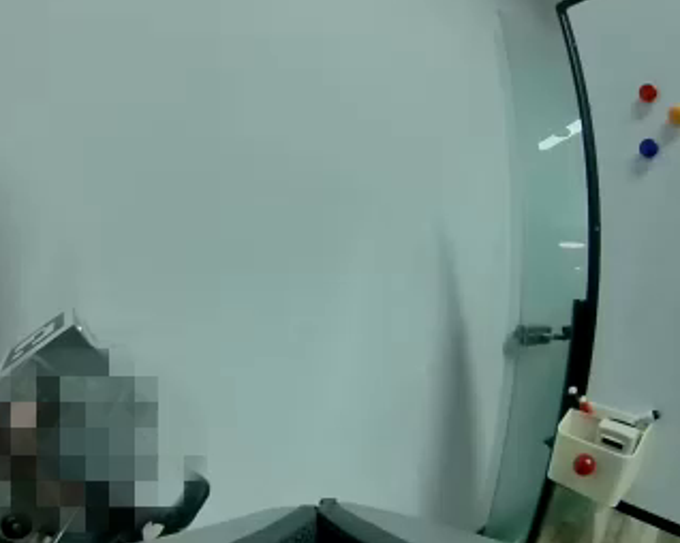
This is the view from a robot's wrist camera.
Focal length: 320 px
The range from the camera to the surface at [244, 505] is 24 inches.
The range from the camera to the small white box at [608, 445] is 13 inches.
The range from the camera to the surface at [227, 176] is 25 inches.
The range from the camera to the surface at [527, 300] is 45 inches.
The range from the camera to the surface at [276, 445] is 26 inches.
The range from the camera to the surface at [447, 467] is 39 inches.
